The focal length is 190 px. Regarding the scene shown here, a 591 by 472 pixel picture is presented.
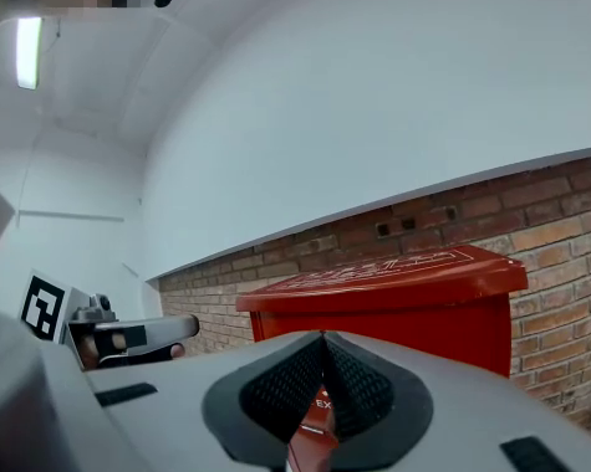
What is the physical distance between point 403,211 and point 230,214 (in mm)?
629

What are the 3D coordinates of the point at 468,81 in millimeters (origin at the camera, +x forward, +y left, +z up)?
(250, -393, 376)

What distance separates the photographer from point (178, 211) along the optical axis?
1135 mm

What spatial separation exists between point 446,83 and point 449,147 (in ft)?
0.601

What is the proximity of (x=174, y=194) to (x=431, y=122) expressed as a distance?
1437mm

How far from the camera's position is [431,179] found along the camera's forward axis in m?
0.324

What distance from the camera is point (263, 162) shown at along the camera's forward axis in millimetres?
645

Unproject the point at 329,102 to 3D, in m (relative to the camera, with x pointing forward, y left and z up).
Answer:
(0.488, -0.089, 0.404)

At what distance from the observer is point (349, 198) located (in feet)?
1.451

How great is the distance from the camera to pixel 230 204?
0.753 meters

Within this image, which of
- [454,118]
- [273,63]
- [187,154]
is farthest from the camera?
[187,154]

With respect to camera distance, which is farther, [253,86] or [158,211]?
[158,211]

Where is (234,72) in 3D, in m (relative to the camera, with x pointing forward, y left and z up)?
(0.875, 0.387, 0.927)

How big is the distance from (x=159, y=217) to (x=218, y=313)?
950 mm

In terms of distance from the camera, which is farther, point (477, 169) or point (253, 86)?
point (253, 86)

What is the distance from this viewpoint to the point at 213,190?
852 mm

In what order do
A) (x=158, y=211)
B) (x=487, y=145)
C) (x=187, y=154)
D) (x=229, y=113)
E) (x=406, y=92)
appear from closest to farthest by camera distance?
(x=487, y=145), (x=406, y=92), (x=229, y=113), (x=187, y=154), (x=158, y=211)

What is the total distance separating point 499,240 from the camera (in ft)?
1.019

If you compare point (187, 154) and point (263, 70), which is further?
point (187, 154)

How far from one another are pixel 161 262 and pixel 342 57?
1.704 metres

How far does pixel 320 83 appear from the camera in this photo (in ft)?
1.678

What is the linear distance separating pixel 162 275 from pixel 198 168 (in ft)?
3.188

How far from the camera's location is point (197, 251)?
93.6 centimetres
